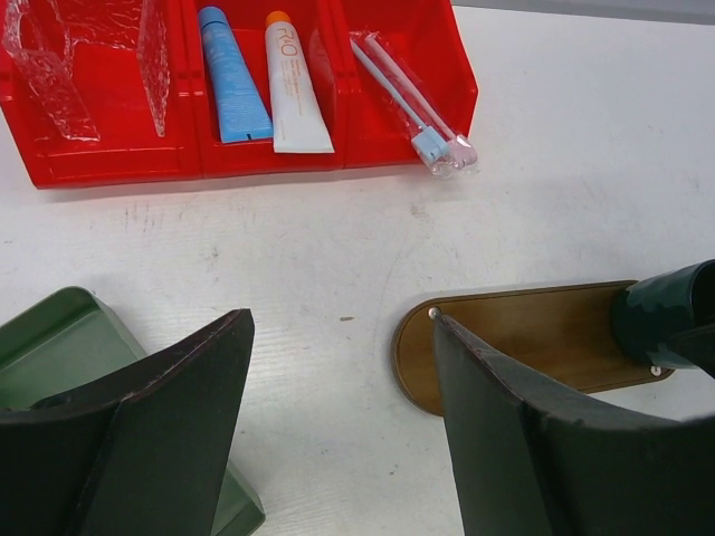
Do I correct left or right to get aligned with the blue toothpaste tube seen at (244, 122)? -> Left
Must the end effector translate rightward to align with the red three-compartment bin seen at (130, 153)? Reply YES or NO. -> NO
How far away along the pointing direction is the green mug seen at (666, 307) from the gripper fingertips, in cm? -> Roughly 12.8cm
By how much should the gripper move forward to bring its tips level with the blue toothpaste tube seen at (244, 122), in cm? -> Roughly 23.9cm
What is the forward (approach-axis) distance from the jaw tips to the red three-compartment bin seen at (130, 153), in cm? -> Roughly 19.5cm
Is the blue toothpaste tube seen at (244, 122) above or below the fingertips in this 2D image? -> Above
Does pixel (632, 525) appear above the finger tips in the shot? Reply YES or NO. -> NO
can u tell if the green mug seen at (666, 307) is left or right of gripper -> Right
